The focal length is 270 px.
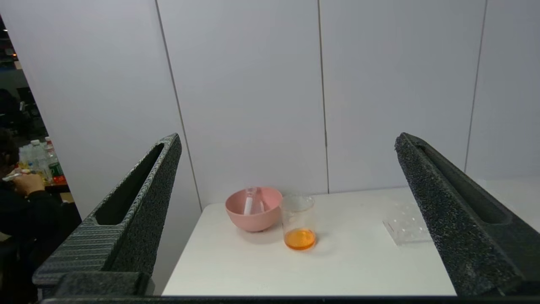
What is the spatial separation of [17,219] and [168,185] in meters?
1.162

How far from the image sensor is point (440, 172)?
9.4cm

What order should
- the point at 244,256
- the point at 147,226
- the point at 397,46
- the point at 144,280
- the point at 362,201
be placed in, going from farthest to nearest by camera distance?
the point at 362,201 → the point at 397,46 → the point at 244,256 → the point at 147,226 → the point at 144,280

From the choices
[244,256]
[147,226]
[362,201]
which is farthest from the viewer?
[362,201]

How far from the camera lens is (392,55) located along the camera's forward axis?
2.272 feet

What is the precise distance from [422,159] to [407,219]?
2.078ft

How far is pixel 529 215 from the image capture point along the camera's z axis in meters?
0.608

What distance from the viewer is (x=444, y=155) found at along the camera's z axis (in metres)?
0.773

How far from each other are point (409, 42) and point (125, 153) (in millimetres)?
840

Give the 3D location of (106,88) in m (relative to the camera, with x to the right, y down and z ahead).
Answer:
(-0.445, -0.168, 0.745)

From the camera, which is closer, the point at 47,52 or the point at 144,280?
the point at 144,280

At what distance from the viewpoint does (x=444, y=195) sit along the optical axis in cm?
8.7

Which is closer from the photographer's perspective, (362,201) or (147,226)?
(147,226)

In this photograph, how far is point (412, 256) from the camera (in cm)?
54.6

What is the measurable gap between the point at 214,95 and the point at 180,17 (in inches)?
8.21

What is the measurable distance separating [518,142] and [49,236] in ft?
5.092

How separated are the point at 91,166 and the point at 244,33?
0.606m

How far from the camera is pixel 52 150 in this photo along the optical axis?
1.315 meters

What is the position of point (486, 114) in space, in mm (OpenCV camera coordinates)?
(593, -96, 729)

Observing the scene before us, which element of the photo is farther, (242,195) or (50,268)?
(242,195)

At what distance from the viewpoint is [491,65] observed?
68.9cm

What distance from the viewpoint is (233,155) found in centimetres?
80.6

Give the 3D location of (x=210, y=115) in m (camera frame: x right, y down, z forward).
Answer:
(-0.159, -0.098, 0.765)
